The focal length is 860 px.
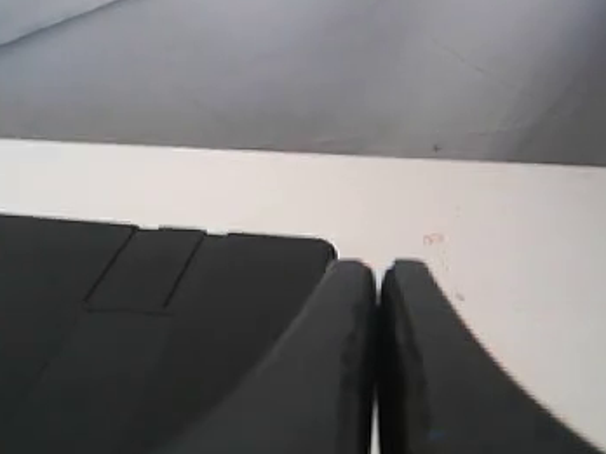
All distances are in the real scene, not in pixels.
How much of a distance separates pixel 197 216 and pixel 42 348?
245mm

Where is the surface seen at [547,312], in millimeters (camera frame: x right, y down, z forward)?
(152, 53, 536)

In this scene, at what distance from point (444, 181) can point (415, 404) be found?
0.619m

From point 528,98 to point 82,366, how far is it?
74.2 centimetres

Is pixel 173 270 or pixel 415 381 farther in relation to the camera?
pixel 173 270

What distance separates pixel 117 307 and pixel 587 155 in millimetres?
754

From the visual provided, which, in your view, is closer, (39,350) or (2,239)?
(39,350)

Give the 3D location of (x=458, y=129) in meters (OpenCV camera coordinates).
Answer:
(0.189, -0.117, 1.024)

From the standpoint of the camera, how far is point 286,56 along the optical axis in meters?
0.991

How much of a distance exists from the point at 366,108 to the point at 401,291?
0.926 meters

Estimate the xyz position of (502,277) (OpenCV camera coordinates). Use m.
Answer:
(0.132, 0.033, 0.568)

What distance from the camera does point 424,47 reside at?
38.48 inches

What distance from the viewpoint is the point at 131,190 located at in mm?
667

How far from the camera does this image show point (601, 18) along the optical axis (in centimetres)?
94.8

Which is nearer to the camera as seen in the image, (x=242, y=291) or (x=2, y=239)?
(x=242, y=291)

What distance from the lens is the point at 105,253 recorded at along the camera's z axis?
0.472 metres

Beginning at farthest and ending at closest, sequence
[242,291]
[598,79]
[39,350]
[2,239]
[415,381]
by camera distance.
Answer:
1. [598,79]
2. [2,239]
3. [242,291]
4. [39,350]
5. [415,381]

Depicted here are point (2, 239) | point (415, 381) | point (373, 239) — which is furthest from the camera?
point (373, 239)

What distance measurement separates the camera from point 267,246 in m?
0.474

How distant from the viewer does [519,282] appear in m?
0.564

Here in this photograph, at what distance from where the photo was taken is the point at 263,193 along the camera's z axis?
26.27 inches

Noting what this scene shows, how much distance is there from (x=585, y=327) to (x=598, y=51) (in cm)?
54.6

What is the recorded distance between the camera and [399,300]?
0.103 metres
